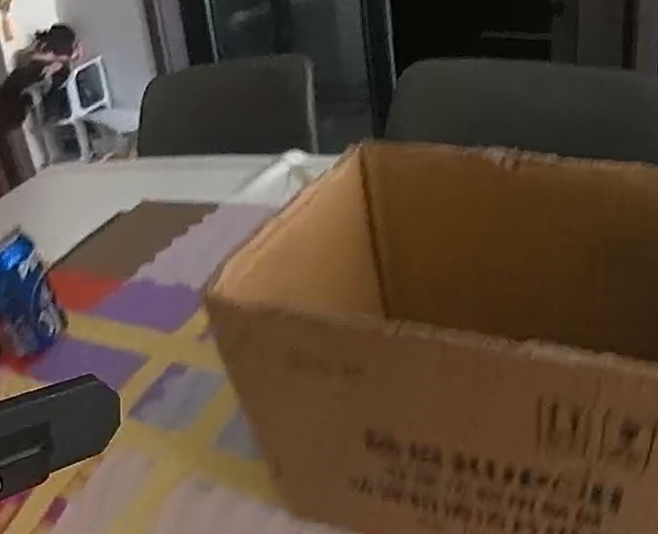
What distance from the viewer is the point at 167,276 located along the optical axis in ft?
1.954

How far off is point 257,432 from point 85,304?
1.260 feet

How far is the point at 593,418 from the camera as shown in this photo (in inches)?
6.64

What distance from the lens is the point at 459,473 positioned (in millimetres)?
218

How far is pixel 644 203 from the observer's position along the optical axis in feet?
0.868

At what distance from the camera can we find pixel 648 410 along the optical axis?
15.6cm

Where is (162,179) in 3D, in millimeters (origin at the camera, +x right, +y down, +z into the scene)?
(-248, -133, 873)

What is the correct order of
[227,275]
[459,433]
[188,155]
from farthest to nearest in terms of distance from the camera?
[188,155] > [227,275] > [459,433]

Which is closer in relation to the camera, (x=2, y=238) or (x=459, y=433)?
(x=459, y=433)

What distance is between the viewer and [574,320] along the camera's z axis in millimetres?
321

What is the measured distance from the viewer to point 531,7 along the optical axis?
2660 millimetres

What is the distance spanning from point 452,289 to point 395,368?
0.165 metres

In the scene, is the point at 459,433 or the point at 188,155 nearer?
the point at 459,433

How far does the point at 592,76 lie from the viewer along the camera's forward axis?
63.2cm

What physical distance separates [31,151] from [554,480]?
2426 mm

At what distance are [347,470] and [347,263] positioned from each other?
0.411 ft

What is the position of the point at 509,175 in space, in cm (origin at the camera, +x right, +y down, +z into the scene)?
(8.9, -4.8, 29.8)

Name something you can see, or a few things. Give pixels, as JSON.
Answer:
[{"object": "cardboard box", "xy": [540, 345]}]
